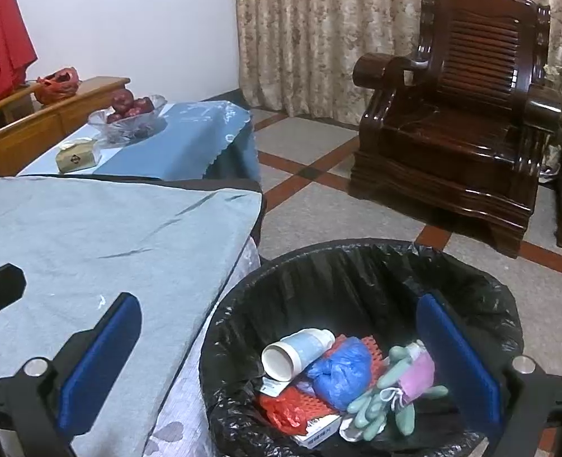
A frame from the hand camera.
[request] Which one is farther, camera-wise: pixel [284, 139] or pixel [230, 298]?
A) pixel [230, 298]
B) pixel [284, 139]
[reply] B) pixel [284, 139]
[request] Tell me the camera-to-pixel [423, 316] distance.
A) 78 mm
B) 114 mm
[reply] B) 114 mm
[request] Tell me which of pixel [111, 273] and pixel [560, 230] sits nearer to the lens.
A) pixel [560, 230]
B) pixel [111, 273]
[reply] B) pixel [111, 273]
